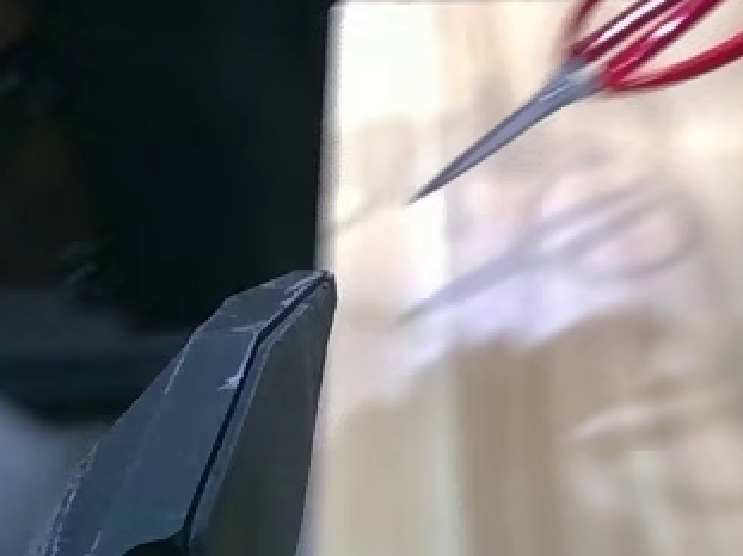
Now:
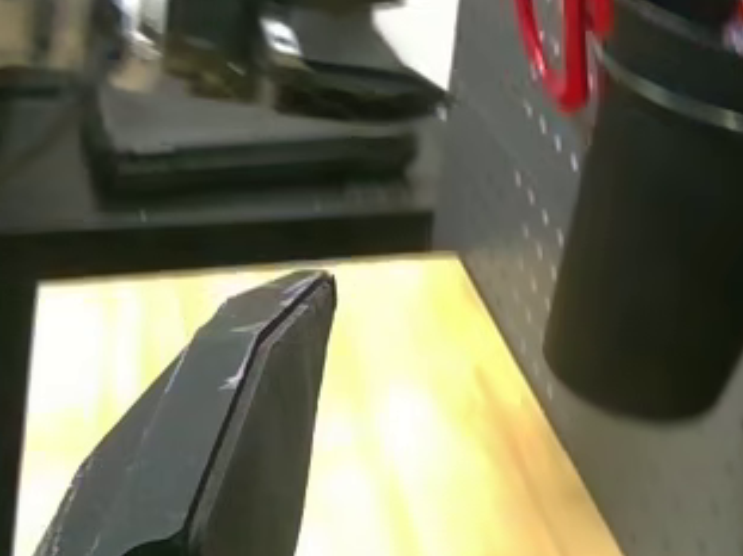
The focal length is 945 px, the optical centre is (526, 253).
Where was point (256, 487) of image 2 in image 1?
on the gripper
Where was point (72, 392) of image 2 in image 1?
[370, 93]
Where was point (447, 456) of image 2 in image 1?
out of view
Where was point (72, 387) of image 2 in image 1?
[370, 89]
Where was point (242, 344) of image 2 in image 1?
on the gripper
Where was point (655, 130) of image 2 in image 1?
out of view
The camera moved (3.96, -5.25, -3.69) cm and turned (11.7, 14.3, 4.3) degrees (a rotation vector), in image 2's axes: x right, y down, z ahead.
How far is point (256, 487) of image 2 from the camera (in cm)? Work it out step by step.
In image 1: it moves with the camera, so can't triangulate
Estimated depth ≈ 9.4 cm
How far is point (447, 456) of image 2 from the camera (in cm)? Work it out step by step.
In image 1: out of view, so can't triangulate
Estimated depth ≈ 55.2 cm
